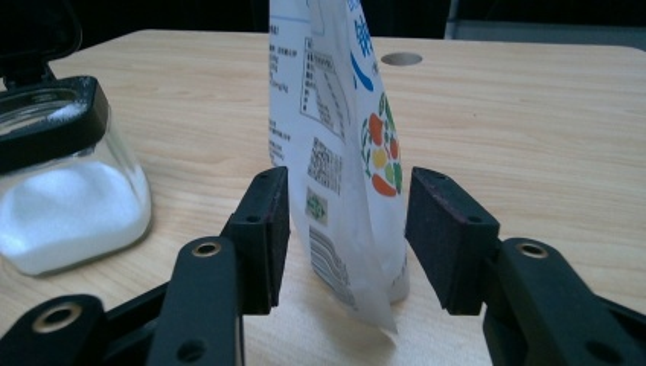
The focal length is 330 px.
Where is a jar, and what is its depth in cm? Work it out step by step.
Position in the image: (75, 194)
Endpoints: (75, 77), (75, 263)
Size in pixels = 263 - 77 = 186 px
Actual size ≈ 10.3 cm
Distance = focal length * actual size / size in pixels = 330 * 10.3 / 186 = 18.3 cm
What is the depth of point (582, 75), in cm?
32.0
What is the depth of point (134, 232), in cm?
18.9
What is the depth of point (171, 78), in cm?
41.9
